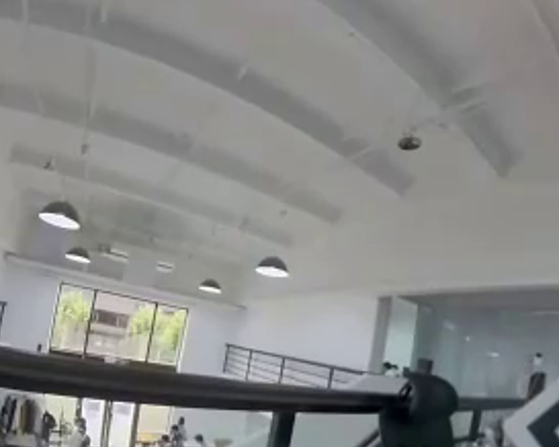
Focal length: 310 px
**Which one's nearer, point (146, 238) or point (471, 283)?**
point (471, 283)

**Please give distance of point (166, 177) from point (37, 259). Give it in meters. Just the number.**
3.32

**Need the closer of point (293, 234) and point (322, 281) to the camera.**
point (322, 281)

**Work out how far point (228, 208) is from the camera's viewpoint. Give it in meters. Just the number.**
5.70

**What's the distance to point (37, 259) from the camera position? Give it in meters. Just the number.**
5.32

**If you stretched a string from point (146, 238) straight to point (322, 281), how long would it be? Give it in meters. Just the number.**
3.63

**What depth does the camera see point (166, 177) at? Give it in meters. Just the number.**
4.96

